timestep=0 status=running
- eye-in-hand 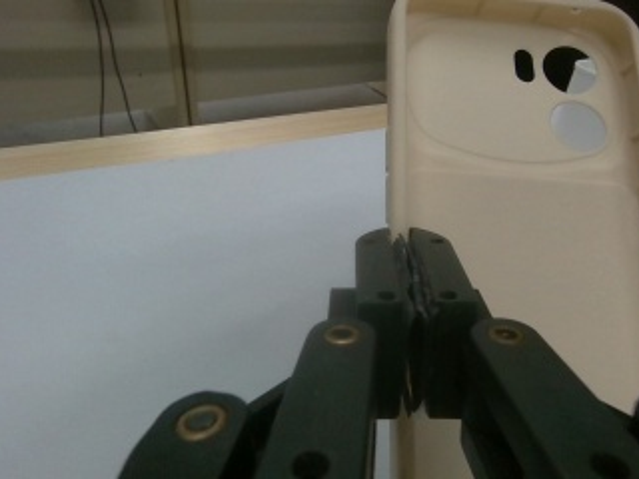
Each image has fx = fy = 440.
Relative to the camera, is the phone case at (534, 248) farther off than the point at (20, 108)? No.
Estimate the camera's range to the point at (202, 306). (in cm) 25.2 centimeters from the camera.
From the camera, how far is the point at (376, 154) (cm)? The point at (376, 154) sits about 40.8 centimeters away.
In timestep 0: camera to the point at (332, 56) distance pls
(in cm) 162.5 centimeters, roughly.
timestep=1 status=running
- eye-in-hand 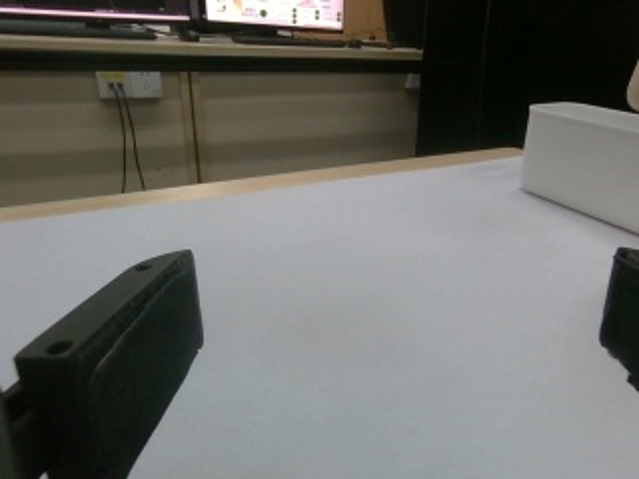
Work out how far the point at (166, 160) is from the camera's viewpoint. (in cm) 147.4 centimeters.
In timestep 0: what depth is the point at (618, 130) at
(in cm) Depth: 13.5 centimeters.
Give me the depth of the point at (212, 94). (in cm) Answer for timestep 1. I'd say 147.2 centimeters.
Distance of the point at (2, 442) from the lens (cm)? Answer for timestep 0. 18.9 centimeters from the camera.
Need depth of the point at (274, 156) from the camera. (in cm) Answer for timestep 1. It's about 167.3 centimeters away.
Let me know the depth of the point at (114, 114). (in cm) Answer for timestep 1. It's about 133.4 centimeters away.
